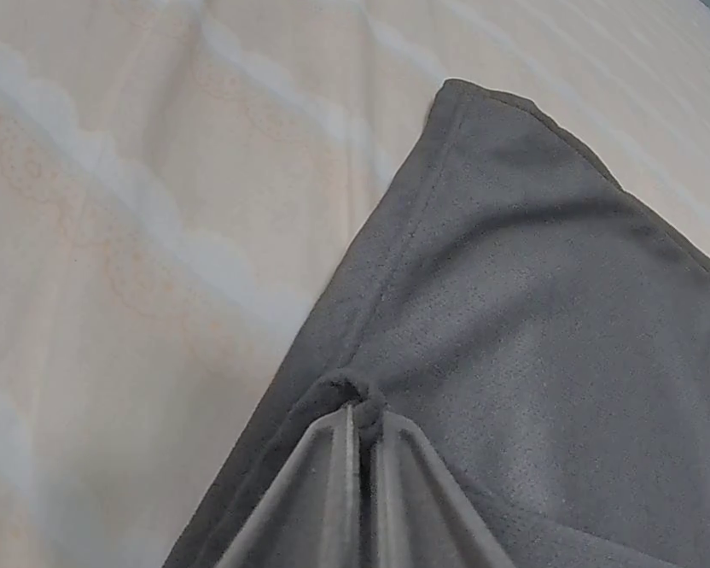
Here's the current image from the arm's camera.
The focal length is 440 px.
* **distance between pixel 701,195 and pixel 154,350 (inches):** 13.9
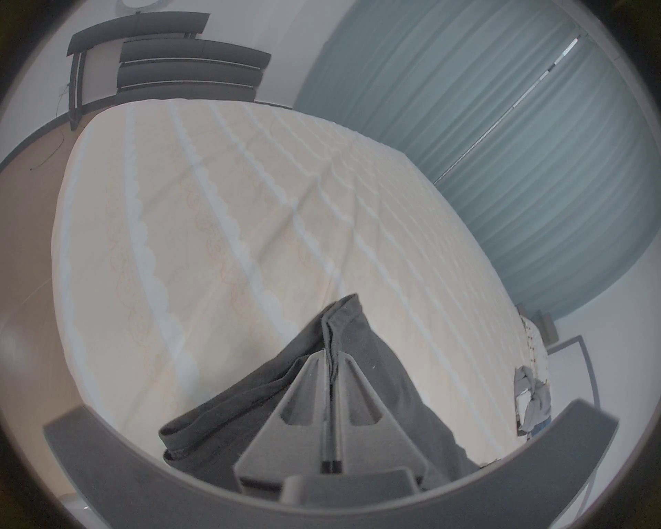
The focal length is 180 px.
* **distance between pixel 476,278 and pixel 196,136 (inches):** 30.4
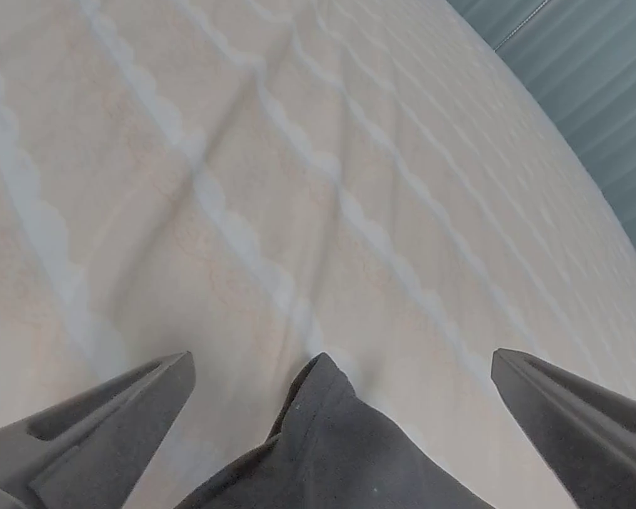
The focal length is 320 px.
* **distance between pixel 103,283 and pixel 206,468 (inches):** 3.1
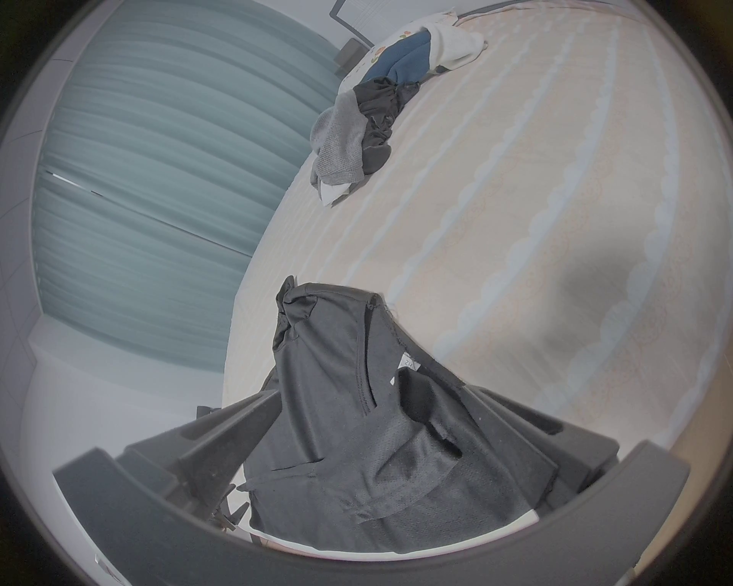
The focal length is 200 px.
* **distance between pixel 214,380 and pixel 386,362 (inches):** 112.8
